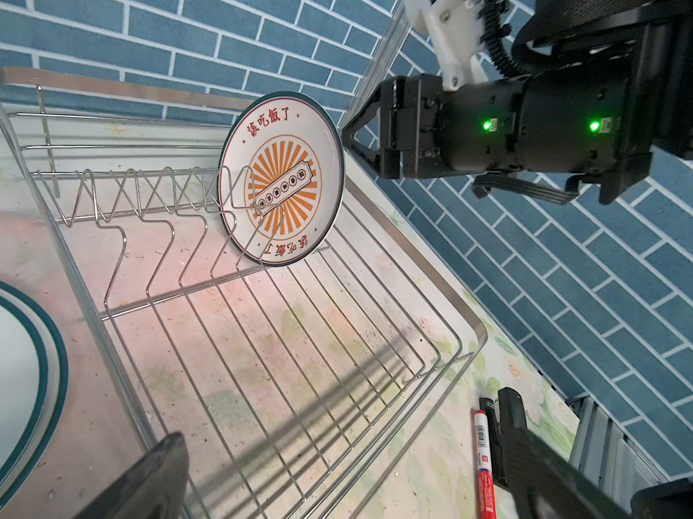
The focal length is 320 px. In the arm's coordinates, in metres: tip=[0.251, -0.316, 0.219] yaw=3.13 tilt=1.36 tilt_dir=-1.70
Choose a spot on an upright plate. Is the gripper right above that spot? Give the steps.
Upright plate: pixel (286, 160)
Spot straight below the gripper: below the picture
Gap right in the picture ≈ -0.026 m
Gap up in the picture ≈ 0.310 m
Picture right, in the arm's axes = (cos(yaw), sin(yaw)) = (cos(3.13), sin(3.13)) = (-1.000, 0.012)
Picture up, in the arm's axes = (-sin(yaw), cos(yaw)) = (-0.012, -1.000)
Move = gap right * picture right + gap up * picture up = -0.026 * (-1.000, 0.012) + 0.310 * (-0.012, -1.000) = (0.022, -0.310) m
Goal = tip + move = (0.251, -0.316) + (0.022, -0.310) = (0.273, -0.626) m
Distance to move = sqrt(0.022^2 + (-0.310)^2) = 0.311 m
Lined up (within 0.02 m)? 0.311 >= 0.02, so no
